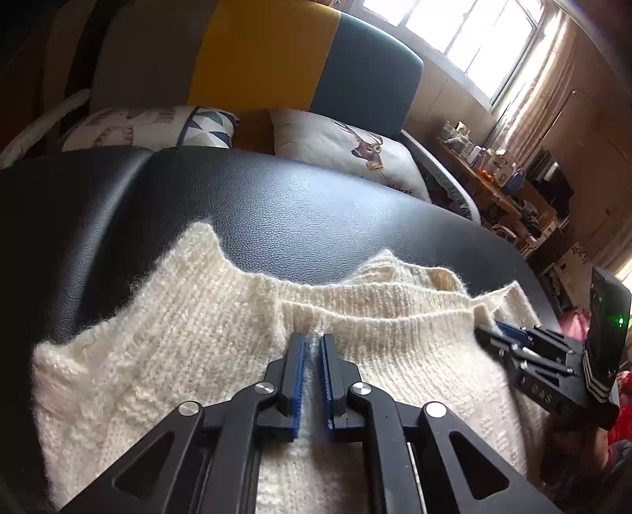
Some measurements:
**Estimate the distance between the camera and the spot at pixel (380, 301).**
14.9 cm.

**How much distance separates the camera from the spot at pixel (281, 362)?**
9.9 cm.

**How much distance lies between the spot at pixel (248, 260) and the spot at pixel (286, 439), point to point?**
12.1 cm.

**I'd like to know the distance between the spot at pixel (130, 254) and the spot at pixel (222, 394).**
11.1 cm.

